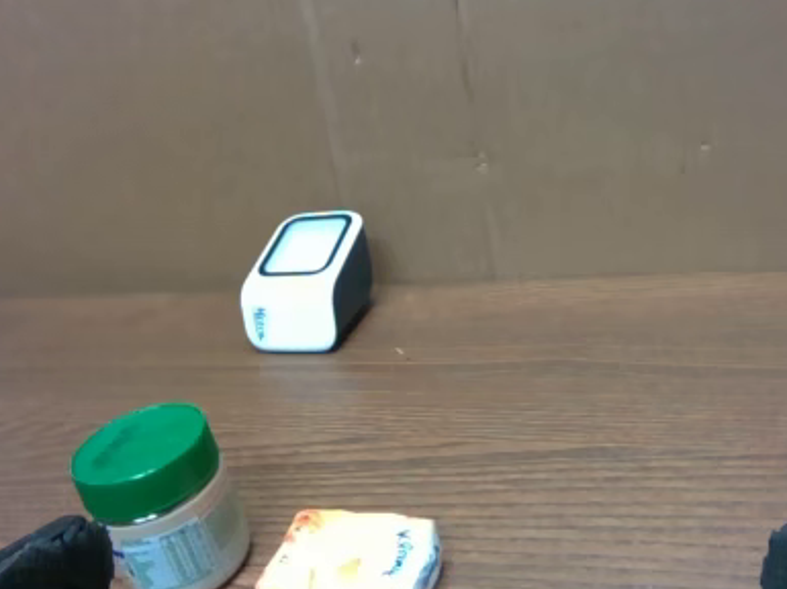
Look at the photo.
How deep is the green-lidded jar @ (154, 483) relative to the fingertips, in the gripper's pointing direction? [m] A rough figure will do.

The approach-axis offset between the TCP and the green-lidded jar @ (154, 483) is 0.17 m.

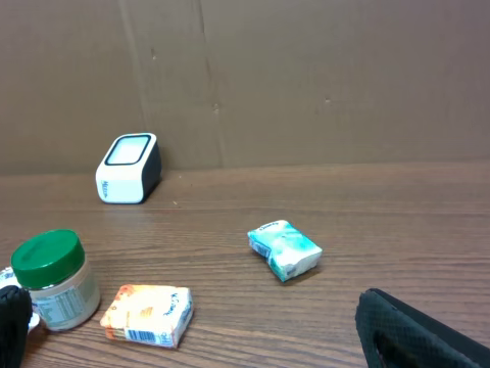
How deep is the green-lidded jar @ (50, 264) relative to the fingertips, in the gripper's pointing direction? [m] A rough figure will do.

The approach-axis offset between the TCP and the green-lidded jar @ (50, 264) is 0.17 m.

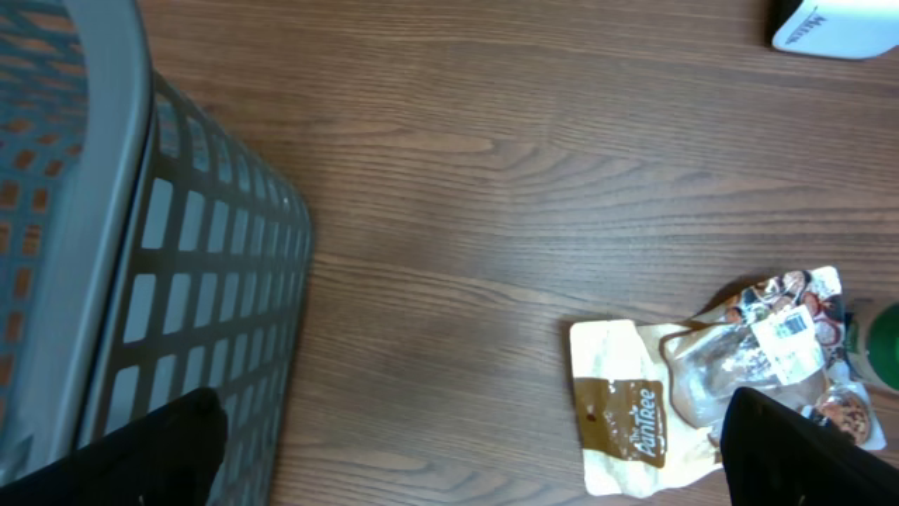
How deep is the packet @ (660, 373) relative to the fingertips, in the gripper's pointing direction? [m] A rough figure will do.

The approach-axis offset between the TCP and the packet @ (660, 373) is 0.20 m.

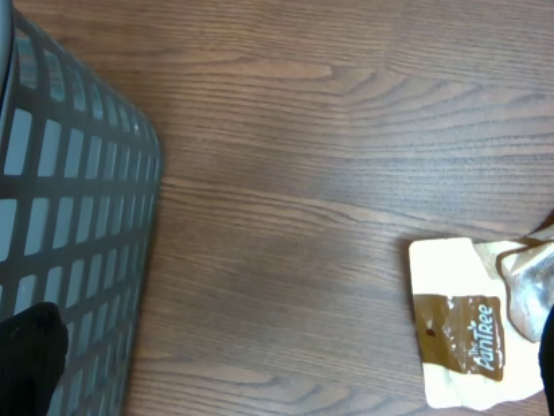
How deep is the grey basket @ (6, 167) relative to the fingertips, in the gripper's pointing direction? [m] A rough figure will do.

The approach-axis offset between the TCP and the grey basket @ (6, 167) is 0.08 m.

